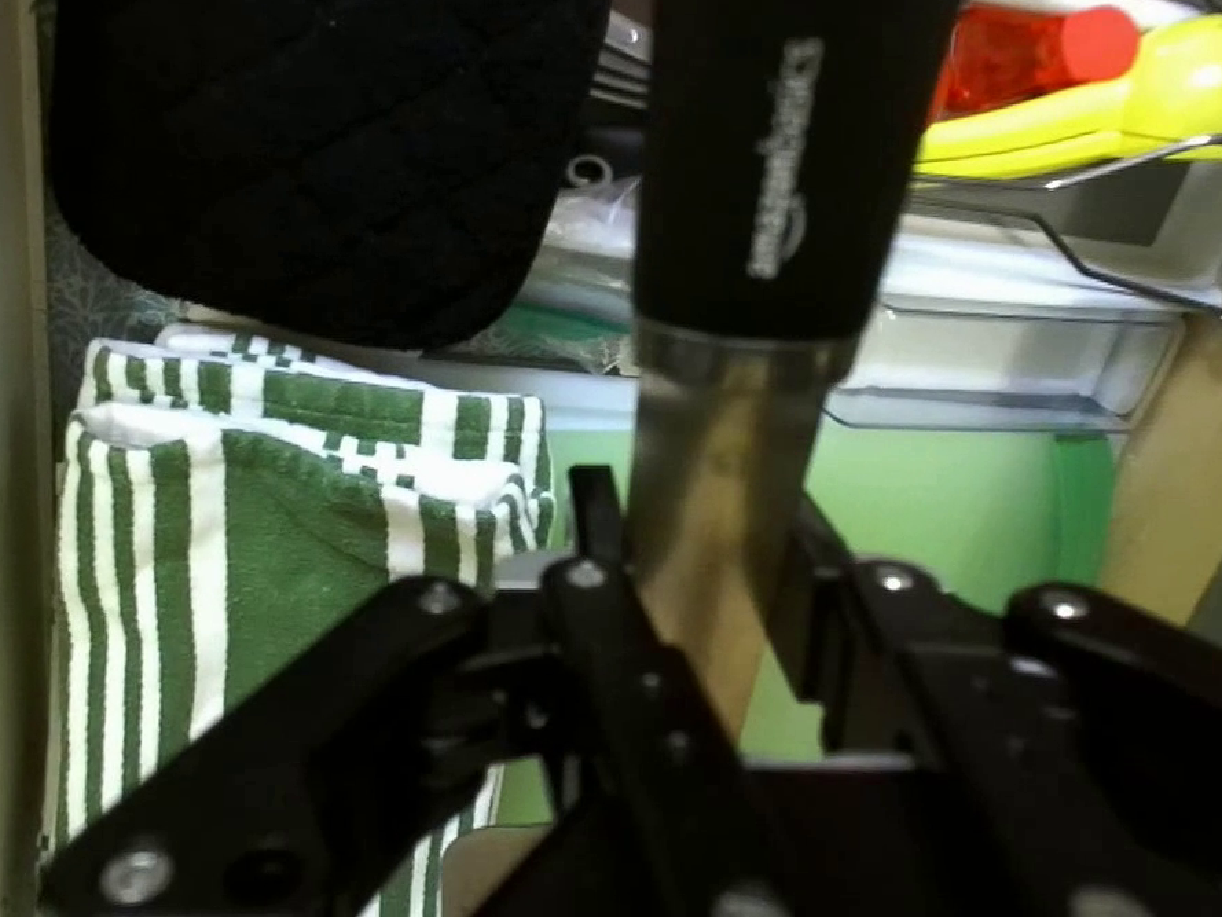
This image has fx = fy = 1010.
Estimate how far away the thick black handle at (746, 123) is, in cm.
11.3
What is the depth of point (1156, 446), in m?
0.48
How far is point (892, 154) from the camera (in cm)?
11.5
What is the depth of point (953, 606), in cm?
12.2
